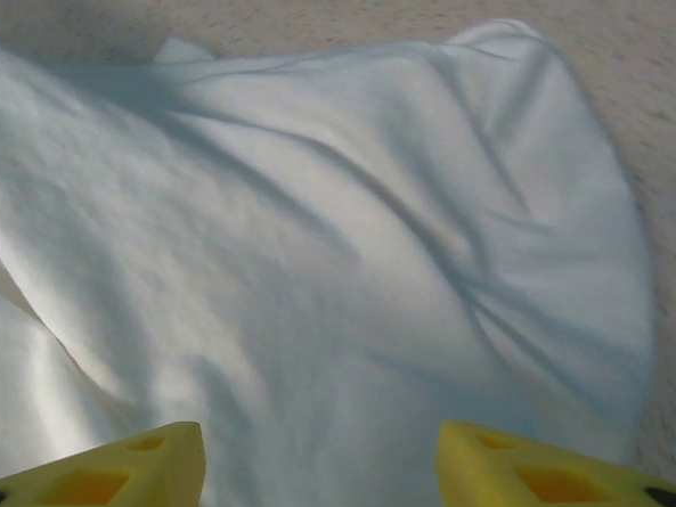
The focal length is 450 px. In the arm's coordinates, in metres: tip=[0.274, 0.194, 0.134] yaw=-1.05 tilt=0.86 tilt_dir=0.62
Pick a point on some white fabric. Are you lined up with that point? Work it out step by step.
White fabric: at (317, 255)
Spot straight below the gripper: (342, 451)
Offset right in the picture ≈ -0.008 m
Offset up in the picture ≈ 0.075 m
Picture right, in the arm's axes = (cos(yaw), sin(yaw)) = (cos(-1.05), sin(-1.05)) = (0.498, -0.867)
Picture up, in the arm's axes = (-sin(yaw), cos(yaw)) = (0.867, 0.498)
Move = offset right * picture right + offset up * picture up = -0.008 * (0.498, -0.867) + 0.075 * (0.867, 0.498) = (0.061, 0.044) m
Target = tip + move = (0.274, 0.194) + (0.061, 0.044) = (0.335, 0.238) m
Distance to move = sqrt(0.061^2 + 0.044^2) = 0.075 m
Lined up (within 0.02 m)? 0.075 >= 0.02, so no
